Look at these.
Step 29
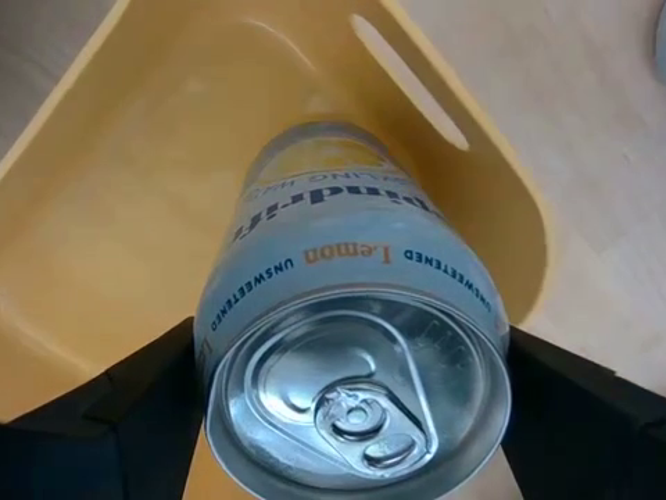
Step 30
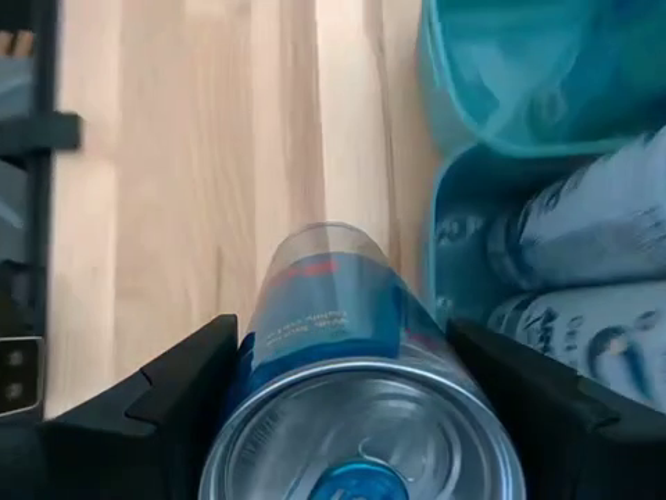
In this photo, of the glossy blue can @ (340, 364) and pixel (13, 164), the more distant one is pixel (13, 164).
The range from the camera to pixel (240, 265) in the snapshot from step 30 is 292 mm.
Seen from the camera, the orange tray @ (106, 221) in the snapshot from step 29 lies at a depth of 180 mm.
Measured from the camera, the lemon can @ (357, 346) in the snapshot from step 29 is 76 mm away.
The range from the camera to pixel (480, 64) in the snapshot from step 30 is 319 mm.
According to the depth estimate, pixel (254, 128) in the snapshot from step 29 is 174 mm from the camera.
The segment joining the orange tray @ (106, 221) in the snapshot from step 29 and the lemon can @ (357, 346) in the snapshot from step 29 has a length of 146 mm.
